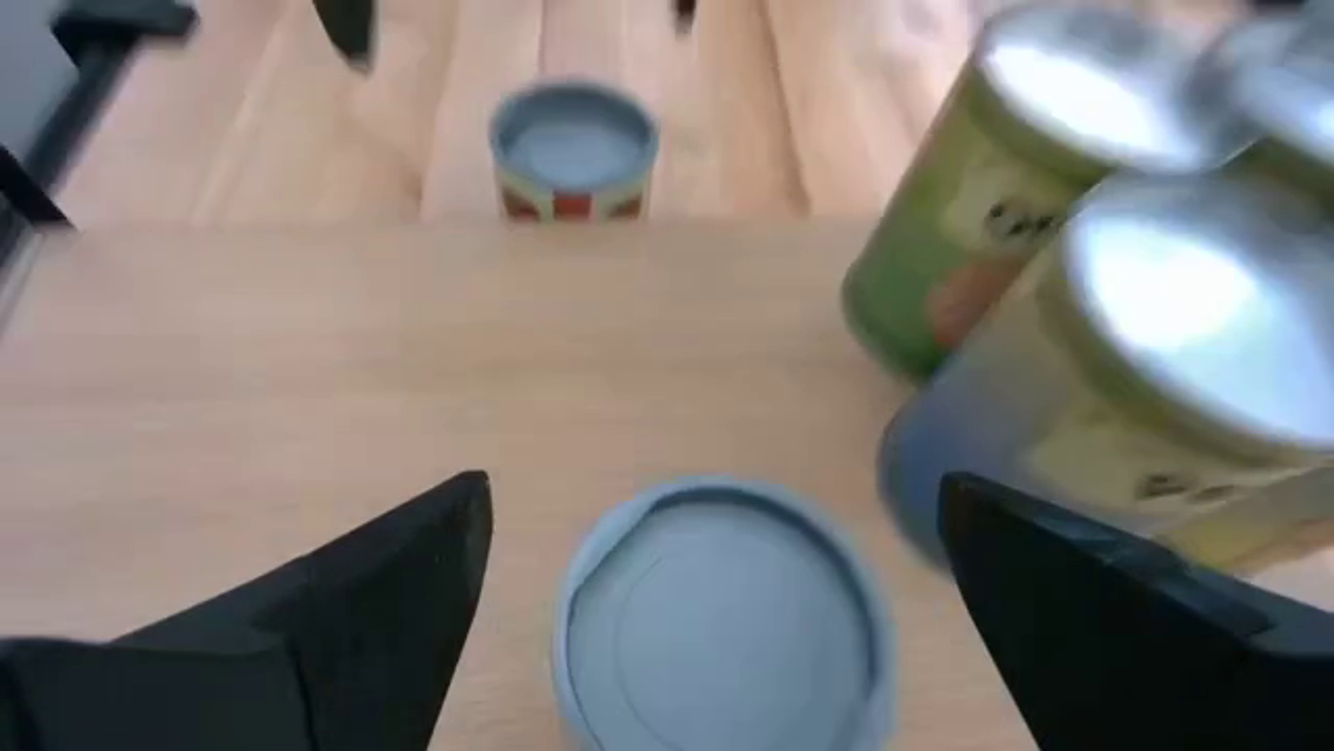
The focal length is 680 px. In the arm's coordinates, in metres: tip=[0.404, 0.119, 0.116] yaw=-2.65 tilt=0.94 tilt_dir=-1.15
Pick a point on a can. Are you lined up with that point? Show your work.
Can: at (1072, 105)
Spot straight below the gripper: (669, 621)
Error right in the picture ~ 0.089 m
Error up in the picture ~ 0.102 m
Picture right, in the arm's axes = (cos(yaw), sin(yaw)) = (cos(-2.65), sin(-2.65)) = (-0.882, -0.472)
Picture up, in the arm's axes = (-sin(yaw), cos(yaw)) = (0.472, -0.882)
Move = error right * picture right + error up * picture up = 0.089 * (-0.882, -0.472) + 0.102 * (0.472, -0.882) = (-0.030, -0.132) m
New position = tip + move = (0.404, 0.119) + (-0.030, -0.132) = (0.374, -0.013) m
Length of the move = sqrt((-0.030)**2 + (-0.132)**2) = 0.135 m
Lined up (within 0.02 m)? 0.135 >= 0.02, so no
